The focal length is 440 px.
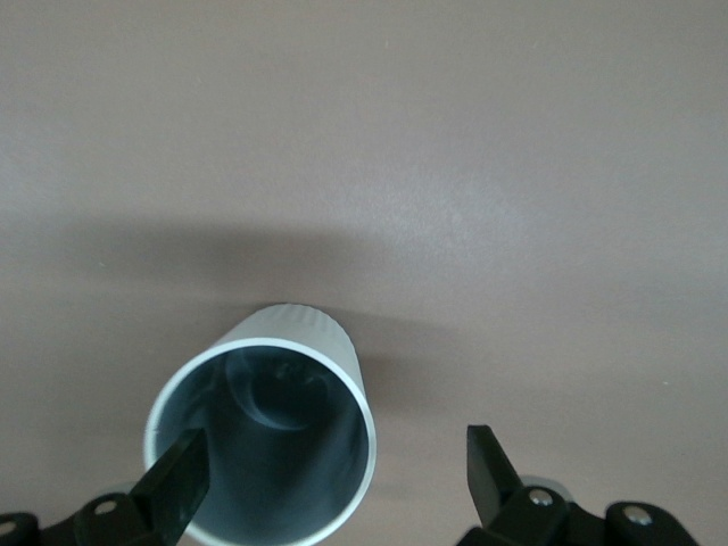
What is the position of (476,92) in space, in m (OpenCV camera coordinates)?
(0.056, -0.093, 0.225)

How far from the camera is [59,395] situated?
22.6 cm

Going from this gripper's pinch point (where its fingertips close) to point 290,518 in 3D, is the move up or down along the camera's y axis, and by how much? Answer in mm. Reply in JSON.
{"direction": "down", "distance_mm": 31}

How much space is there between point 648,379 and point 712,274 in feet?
0.222

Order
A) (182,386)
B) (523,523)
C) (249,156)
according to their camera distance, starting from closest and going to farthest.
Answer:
(523,523) → (182,386) → (249,156)

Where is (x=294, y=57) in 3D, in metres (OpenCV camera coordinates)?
(-0.036, -0.108, 0.217)

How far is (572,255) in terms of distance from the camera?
0.775 feet

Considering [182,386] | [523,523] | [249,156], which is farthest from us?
[249,156]

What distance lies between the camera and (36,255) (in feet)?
0.718

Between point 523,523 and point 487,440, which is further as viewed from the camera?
point 487,440

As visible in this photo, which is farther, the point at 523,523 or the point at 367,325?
the point at 367,325

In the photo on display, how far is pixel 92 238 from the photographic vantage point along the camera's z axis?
8.66 inches

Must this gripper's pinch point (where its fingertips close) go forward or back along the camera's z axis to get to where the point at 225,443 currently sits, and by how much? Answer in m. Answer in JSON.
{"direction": "forward", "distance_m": 0.030}

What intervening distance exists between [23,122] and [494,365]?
0.879ft

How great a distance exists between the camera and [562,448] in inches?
9.72

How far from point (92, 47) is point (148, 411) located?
18.4cm

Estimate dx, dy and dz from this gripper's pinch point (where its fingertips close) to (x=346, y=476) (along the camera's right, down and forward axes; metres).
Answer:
(0.003, 0.018, 0.005)

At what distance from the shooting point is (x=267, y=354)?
227mm

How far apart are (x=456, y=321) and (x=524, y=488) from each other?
131 mm

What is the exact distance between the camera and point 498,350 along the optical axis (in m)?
0.239

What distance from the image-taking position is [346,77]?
0.220 metres

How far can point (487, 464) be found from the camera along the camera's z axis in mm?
122

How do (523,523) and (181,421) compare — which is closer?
(523,523)

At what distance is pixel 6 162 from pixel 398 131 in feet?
0.635

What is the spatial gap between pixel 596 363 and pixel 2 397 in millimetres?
316

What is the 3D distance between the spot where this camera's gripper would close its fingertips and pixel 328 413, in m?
0.069

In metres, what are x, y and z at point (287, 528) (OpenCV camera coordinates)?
(-0.029, 0.091, 0.157)
